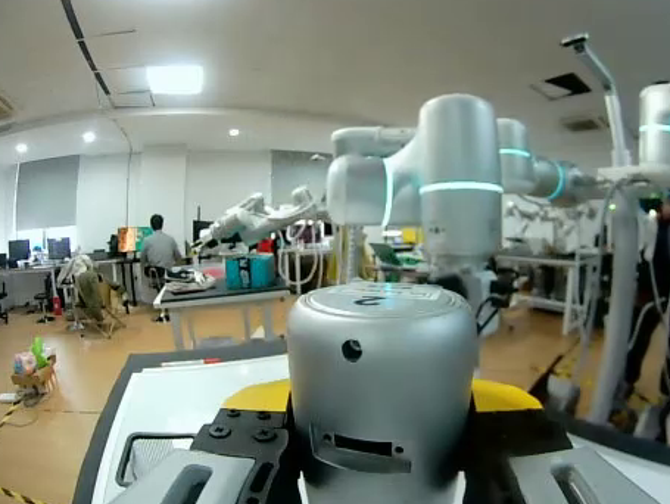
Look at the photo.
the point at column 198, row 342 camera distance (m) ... 2.29
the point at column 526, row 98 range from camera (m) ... 2.76
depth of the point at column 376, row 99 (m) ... 3.40
